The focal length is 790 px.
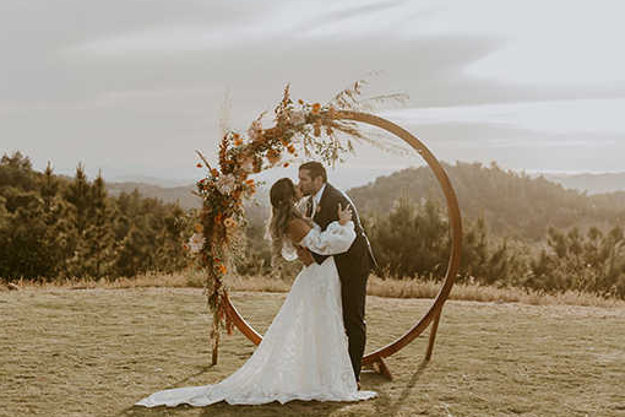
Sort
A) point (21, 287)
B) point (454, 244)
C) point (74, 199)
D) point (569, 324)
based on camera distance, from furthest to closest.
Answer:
point (74, 199), point (21, 287), point (569, 324), point (454, 244)

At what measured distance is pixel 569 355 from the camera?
31.5 ft

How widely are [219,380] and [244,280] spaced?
8.69 meters

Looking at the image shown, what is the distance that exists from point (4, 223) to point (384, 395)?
38350mm

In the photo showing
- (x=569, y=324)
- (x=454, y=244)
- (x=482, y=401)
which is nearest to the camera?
(x=482, y=401)

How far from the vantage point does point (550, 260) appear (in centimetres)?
3047

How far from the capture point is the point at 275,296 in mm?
14981

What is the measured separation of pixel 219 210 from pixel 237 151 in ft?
2.17

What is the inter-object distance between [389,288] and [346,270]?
27.9ft

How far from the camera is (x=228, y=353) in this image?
9.80 m

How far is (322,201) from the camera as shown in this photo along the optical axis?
813cm

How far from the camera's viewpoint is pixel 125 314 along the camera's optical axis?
40.7 ft

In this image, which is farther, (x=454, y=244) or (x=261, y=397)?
(x=454, y=244)

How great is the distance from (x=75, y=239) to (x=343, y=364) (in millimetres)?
37244

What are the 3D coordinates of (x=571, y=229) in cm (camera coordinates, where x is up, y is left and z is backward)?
(-90, -1071, -3237)

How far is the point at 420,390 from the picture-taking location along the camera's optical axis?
7903mm

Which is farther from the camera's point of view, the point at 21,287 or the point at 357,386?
the point at 21,287

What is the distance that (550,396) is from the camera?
7527 mm

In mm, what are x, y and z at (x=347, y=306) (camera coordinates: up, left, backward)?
(-998, -357, -7989)

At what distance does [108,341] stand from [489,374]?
4.94m

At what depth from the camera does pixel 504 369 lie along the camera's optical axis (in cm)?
876

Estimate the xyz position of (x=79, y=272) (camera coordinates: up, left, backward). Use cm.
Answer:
(-335, 1208, -4073)

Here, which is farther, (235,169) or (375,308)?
(375,308)
